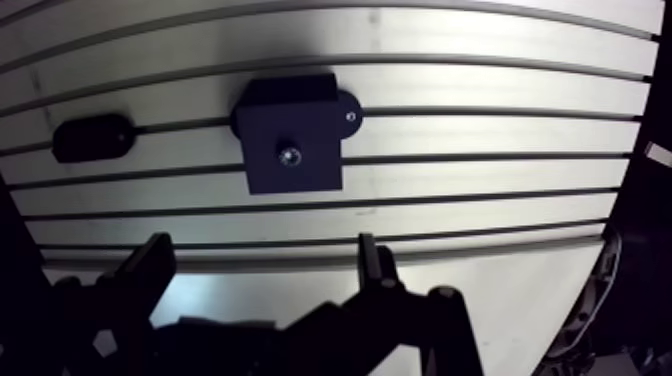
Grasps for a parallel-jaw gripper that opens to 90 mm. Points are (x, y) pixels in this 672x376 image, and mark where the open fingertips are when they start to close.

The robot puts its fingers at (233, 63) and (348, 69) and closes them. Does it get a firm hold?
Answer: No

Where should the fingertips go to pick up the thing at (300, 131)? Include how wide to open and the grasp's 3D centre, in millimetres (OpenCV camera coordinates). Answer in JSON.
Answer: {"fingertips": [[237, 142], [349, 134]], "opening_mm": 90, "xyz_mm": [-31, -48, 299]}

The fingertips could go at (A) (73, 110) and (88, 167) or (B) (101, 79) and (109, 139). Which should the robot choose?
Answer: A

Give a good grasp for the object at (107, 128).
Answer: [[86, 112], [95, 163]]

